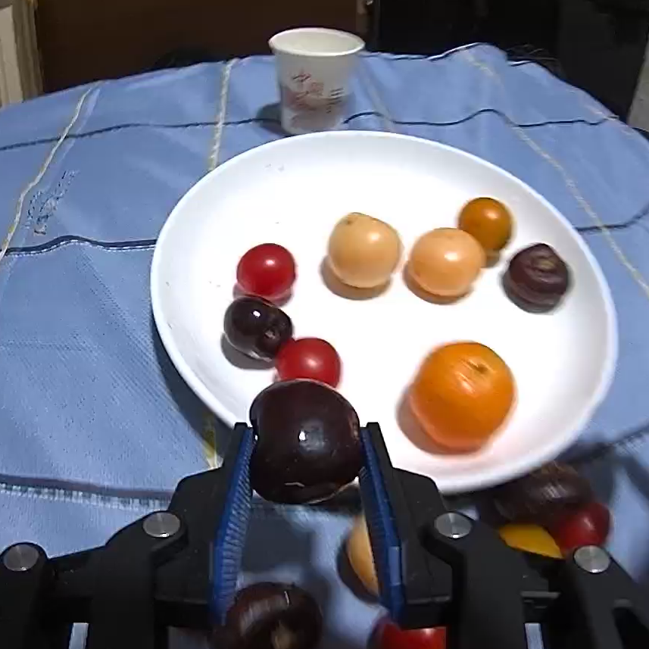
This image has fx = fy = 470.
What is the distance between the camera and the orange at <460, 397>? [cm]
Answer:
It's 17.8 cm away.
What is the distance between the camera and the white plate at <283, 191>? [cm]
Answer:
It's 30.6 cm away.
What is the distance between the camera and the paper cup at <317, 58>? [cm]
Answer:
It's 30.9 cm away.
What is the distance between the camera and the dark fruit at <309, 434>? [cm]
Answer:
It's 10.7 cm away.
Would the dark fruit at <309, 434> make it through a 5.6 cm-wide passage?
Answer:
Yes
